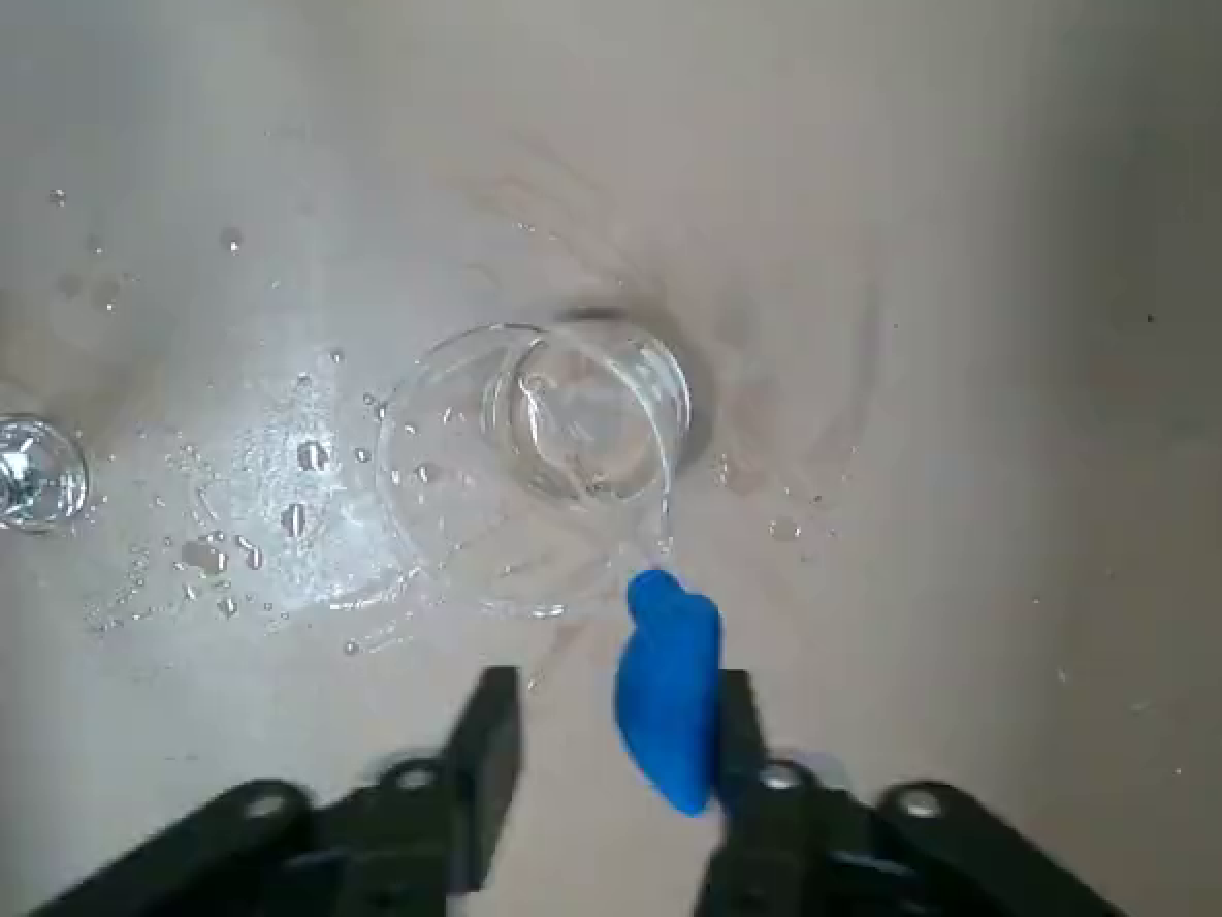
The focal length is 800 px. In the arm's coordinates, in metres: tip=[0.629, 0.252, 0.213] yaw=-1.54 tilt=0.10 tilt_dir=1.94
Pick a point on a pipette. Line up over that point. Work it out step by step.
Pipette: at (667, 684)
Spot straight below the gripper: (619, 704)
Gap right in the picture ≈ 0.011 m
Gap up in the picture ≈ 0.012 m
Picture right, in the arm's axes = (cos(yaw), sin(yaw)) = (cos(-1.54), sin(-1.54)) = (0.031, -1.000)
Picture up, in the arm's axes = (-sin(yaw), cos(yaw)) = (1.000, 0.031)
Move = gap right * picture right + gap up * picture up = 0.011 * (0.031, -1.000) + 0.012 * (1.000, 0.031) = (0.012, -0.011) m
Target = tip + move = (0.629, 0.252) + (0.012, -0.011) = (0.641, 0.241) m
Length of the move = sqrt(0.012^2 + (-0.011)^2) = 0.016 m
Lined up already (within 0.02 m)? 0.016 < 0.02, so yes
